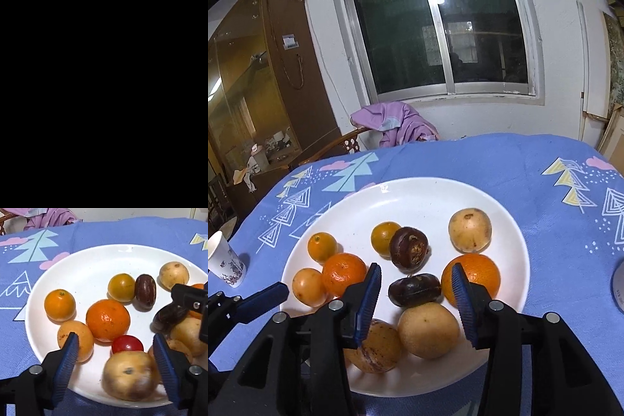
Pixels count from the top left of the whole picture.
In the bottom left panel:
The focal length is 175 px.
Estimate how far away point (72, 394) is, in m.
0.147
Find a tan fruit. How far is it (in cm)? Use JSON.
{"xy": [129, 379], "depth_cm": 11.5}
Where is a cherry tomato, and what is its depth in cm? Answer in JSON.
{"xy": [127, 344], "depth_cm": 15.5}
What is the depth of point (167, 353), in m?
0.093
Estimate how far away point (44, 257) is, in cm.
31.7
